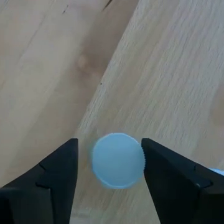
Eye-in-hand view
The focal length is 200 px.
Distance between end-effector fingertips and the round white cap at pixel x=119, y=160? about 1.9 centimeters
